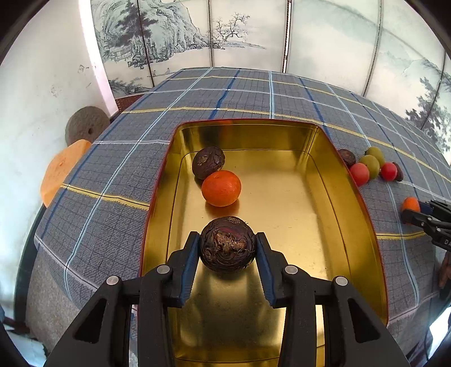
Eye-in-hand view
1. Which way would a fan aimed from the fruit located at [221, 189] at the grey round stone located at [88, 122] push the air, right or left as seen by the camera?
Left.
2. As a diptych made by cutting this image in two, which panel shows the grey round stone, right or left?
Left.
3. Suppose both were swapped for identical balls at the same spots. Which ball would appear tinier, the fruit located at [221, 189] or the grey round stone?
The grey round stone.
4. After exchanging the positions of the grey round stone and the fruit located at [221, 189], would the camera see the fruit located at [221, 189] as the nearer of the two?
No.
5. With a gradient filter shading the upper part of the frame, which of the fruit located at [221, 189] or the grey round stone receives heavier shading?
The grey round stone.
